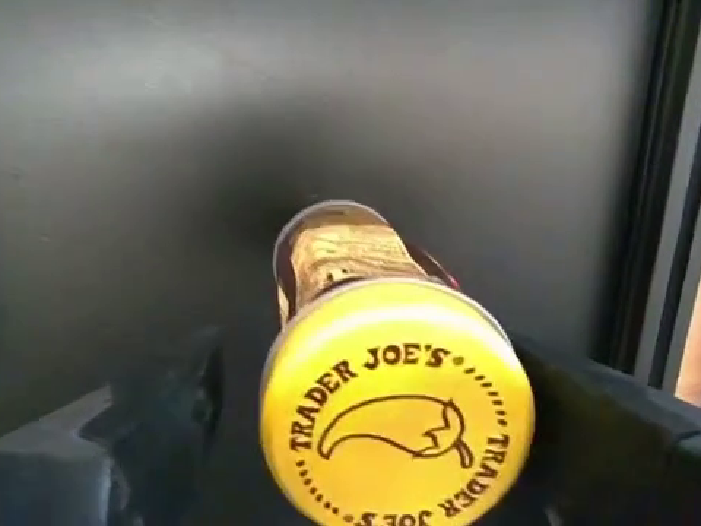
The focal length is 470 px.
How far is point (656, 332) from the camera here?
200 millimetres

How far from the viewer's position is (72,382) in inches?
7.21

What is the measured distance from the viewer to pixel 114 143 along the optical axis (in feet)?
0.53

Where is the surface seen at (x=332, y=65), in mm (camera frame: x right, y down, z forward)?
(-7, -68, 162)

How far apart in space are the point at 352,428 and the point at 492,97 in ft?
0.46

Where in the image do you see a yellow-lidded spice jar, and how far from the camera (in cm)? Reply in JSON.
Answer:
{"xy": [396, 417], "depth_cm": 7.6}

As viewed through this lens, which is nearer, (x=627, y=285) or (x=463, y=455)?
(x=463, y=455)

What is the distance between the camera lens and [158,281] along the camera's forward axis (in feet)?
0.58

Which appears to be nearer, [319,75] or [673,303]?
[319,75]

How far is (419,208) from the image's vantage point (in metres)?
0.18

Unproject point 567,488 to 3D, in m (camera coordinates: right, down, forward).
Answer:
(0.036, 0.038, 0.082)

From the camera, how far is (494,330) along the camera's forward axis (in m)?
0.08

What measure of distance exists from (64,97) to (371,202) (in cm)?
11.4

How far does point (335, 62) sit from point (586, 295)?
13.6cm

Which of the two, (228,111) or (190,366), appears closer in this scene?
(190,366)

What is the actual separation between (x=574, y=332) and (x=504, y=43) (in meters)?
0.12

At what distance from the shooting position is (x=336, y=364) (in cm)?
7.3

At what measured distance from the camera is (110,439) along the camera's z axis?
0.185 feet
